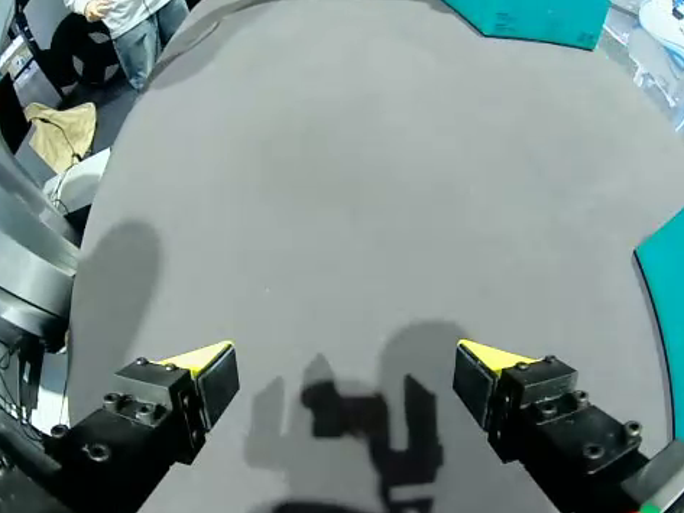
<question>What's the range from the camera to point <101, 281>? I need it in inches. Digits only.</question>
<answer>10.1</answer>
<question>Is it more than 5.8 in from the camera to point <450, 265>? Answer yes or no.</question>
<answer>Yes.</answer>
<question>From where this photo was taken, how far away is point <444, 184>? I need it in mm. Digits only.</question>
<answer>260</answer>
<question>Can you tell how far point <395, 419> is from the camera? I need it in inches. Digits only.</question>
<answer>7.4</answer>
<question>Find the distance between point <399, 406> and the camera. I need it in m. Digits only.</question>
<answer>0.191</answer>
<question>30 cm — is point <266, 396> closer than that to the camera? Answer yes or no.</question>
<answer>Yes.</answer>
